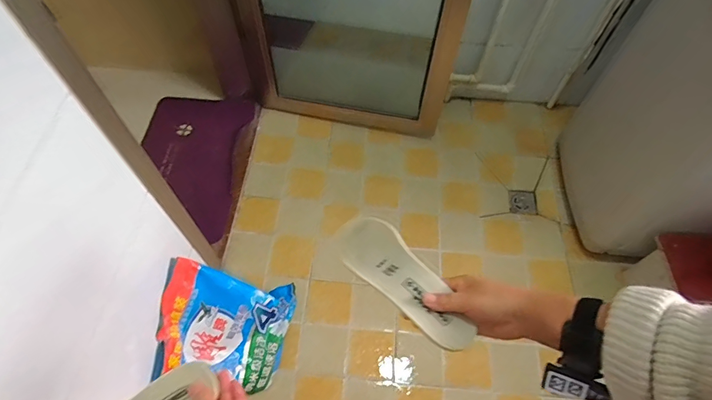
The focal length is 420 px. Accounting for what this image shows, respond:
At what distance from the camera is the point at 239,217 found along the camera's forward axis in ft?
5.380

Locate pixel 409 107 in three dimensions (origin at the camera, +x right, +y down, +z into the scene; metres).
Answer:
(0.226, -0.394, 1.771)

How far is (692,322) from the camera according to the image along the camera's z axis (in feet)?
1.214

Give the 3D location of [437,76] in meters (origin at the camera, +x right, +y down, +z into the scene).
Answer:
(0.314, -0.475, 1.604)

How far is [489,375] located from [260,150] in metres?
1.284

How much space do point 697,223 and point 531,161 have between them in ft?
2.046

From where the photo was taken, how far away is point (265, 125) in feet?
6.178

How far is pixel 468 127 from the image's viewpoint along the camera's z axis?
207.0cm

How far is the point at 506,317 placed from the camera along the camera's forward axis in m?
0.483

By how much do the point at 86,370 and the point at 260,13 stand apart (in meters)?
1.202

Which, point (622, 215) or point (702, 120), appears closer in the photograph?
point (702, 120)

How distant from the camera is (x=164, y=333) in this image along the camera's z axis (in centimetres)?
107.8

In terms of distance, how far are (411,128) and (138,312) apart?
1.304 metres

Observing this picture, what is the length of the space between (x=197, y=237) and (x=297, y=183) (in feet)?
1.647

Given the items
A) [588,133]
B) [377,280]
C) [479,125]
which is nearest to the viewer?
[377,280]

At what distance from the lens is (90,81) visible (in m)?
0.730

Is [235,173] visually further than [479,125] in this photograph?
No

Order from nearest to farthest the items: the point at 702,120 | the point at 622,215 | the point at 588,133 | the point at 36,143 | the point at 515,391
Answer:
the point at 36,143, the point at 702,120, the point at 515,391, the point at 622,215, the point at 588,133

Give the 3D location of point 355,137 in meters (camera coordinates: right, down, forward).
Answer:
(-0.001, -0.294, 1.972)

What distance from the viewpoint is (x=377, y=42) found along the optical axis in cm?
153.9

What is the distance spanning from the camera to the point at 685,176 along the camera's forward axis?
1246 mm

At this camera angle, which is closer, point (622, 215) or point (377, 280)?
point (377, 280)

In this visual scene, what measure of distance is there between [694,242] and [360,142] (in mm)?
1296
